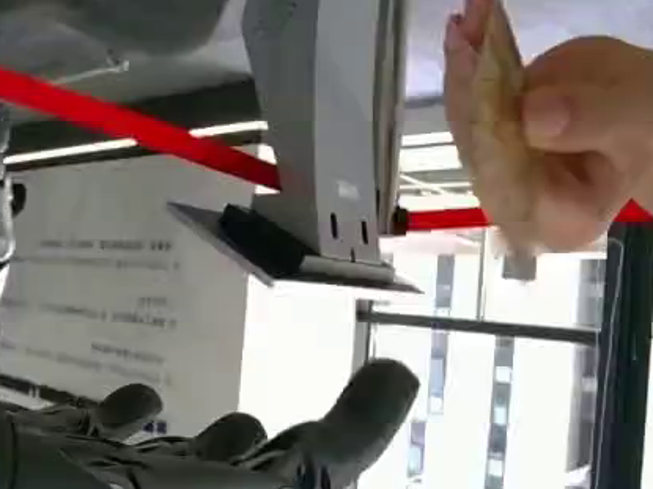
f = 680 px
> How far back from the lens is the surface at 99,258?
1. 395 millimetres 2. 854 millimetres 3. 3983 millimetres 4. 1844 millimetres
3.
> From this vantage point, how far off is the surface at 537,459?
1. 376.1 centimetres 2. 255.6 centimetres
1.
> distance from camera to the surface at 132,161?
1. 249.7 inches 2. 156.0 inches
2.
